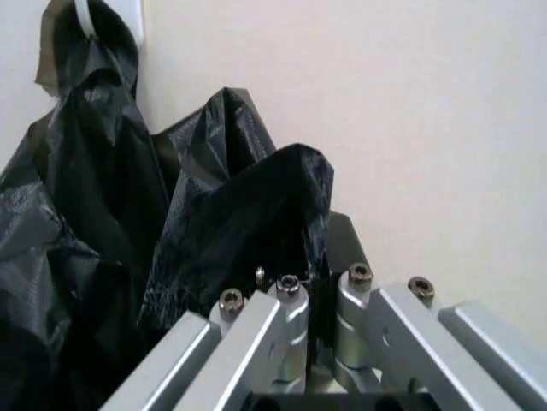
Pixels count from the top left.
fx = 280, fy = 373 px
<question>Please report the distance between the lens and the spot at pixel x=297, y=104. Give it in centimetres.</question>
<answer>Roughly 21.8 cm</answer>
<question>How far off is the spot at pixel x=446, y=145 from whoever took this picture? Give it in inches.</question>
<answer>Roughly 9.3 in</answer>
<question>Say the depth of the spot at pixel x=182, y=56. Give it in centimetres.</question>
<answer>Roughly 20.4 cm</answer>
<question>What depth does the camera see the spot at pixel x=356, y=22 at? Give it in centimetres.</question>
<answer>Roughly 20.9 cm</answer>
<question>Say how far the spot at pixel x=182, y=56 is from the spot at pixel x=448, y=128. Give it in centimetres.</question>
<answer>Roughly 22.0 cm</answer>
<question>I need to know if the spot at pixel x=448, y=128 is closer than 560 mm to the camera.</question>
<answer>Yes</answer>
